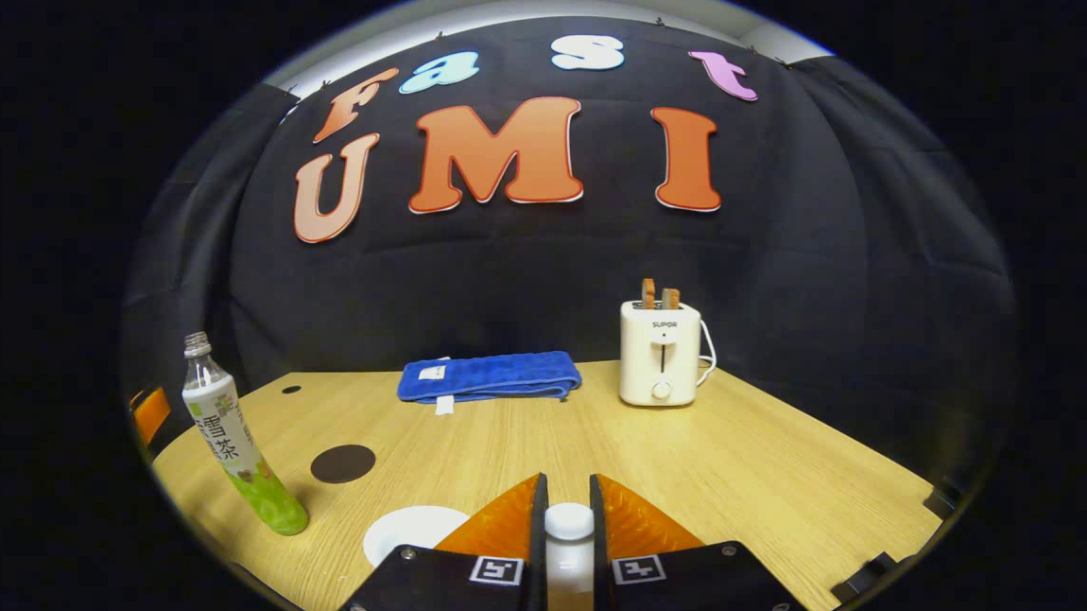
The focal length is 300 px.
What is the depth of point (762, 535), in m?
0.157
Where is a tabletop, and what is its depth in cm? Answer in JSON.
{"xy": [759, 470], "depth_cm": 25.2}
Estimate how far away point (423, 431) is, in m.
0.406
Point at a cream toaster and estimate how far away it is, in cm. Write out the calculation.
Location: (660, 355)
Opposite edges: (620, 351), (699, 352)
Apparent size = sqrt((699 - 620)^2 + (352 - 351)^2) = 79 px
Real size: about 12.5 cm
Distance = focal length * real size / apparent size = 300 * 12.5 / 79 = 47.5 cm
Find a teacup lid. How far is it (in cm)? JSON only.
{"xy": [569, 530], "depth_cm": 9.9}
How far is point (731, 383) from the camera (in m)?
0.536
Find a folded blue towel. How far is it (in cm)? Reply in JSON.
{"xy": [491, 376], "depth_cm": 60.1}
